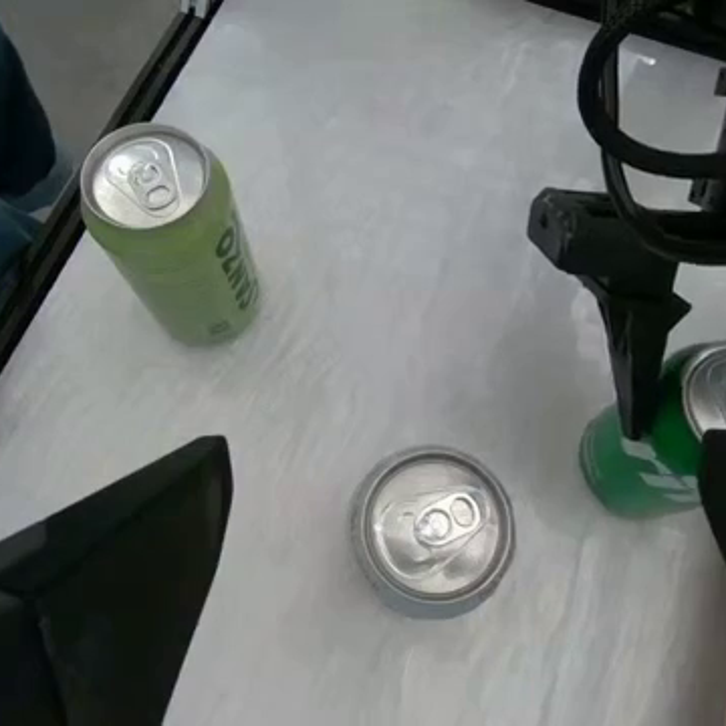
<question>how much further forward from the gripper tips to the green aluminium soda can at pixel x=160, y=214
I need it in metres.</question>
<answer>0.185</answer>
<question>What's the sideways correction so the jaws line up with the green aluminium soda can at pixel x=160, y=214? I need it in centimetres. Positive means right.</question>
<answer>-11.4</answer>
